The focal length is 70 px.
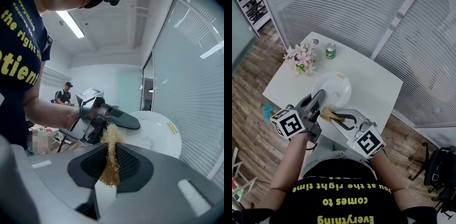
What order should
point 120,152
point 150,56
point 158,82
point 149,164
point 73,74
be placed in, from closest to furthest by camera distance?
point 149,164 → point 120,152 → point 158,82 → point 150,56 → point 73,74

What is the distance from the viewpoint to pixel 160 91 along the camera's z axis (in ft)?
2.67

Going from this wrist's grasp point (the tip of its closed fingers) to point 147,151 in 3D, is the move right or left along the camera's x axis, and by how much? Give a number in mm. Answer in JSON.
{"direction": "right", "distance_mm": 49}

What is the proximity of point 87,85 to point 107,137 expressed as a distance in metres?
2.52

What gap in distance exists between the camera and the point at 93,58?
211.7 centimetres

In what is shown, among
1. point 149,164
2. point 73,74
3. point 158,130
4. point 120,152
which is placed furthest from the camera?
point 73,74

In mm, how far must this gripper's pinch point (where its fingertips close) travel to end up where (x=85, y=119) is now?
70

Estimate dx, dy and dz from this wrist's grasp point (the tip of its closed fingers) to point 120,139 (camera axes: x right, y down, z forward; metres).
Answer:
(0.019, -0.003, 0.000)

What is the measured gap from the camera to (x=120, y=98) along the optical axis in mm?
2067

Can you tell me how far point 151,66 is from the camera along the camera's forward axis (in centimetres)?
146.4

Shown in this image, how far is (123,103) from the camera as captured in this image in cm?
206.9

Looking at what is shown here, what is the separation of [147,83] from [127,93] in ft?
2.62

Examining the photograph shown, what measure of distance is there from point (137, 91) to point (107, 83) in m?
1.03

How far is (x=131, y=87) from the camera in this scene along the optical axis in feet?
6.46

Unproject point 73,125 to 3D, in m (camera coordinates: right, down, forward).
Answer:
(-0.087, 0.032, 0.138)

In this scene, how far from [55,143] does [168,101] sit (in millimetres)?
2456

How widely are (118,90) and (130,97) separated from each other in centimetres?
44.6

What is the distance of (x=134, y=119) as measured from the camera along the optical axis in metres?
0.15

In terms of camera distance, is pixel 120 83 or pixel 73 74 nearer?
pixel 120 83

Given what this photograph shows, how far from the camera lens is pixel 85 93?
17.6cm

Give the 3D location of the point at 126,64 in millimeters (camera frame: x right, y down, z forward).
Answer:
(484, -1626, 1932)

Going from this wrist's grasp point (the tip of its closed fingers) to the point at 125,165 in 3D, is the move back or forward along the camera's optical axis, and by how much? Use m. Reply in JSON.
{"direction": "back", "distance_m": 0.034}

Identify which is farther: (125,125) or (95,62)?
(95,62)

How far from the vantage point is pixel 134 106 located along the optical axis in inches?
79.57

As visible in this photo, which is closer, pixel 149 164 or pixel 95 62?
pixel 149 164

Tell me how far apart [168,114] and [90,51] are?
132.57 inches

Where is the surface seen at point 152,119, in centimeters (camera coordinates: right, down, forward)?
(10.6, 1.9, 15.4)
